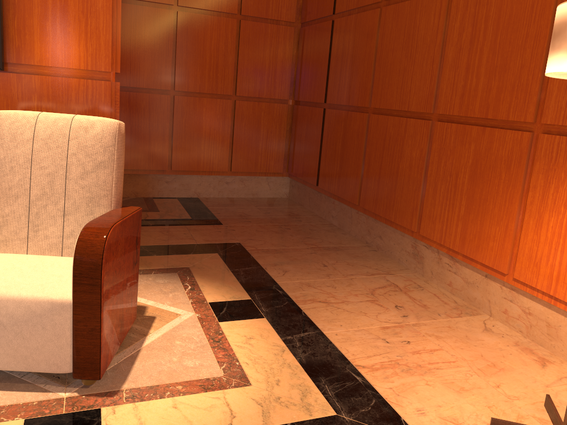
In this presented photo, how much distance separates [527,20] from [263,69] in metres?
3.04

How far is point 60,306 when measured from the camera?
1.74 m

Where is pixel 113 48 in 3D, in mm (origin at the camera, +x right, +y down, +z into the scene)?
(-901, -762, 2596)

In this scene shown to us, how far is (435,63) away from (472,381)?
6.41 ft

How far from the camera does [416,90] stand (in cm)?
333

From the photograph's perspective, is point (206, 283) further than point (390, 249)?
No

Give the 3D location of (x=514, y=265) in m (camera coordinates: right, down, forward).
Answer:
(1.21, 0.38, 2.58)

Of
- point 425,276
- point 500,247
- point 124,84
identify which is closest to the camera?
point 500,247

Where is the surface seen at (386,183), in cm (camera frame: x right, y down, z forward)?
(77, -7, 365)

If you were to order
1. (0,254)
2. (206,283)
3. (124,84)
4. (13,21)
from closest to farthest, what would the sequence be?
1. (0,254)
2. (13,21)
3. (206,283)
4. (124,84)

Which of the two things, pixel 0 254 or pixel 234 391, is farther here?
pixel 0 254

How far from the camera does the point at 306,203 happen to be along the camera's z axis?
16.8ft

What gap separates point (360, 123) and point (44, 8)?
2430 millimetres

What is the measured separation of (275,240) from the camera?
3.89 m

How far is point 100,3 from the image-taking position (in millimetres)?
2513

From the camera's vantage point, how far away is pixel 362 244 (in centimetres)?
397

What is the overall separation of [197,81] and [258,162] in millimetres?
1067

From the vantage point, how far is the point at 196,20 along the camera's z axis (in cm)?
479

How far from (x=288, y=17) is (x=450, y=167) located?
113 inches

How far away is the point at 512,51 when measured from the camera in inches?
101

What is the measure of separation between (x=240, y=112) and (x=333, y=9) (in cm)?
138

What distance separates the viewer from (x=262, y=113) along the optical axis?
522cm

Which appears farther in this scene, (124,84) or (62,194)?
(124,84)
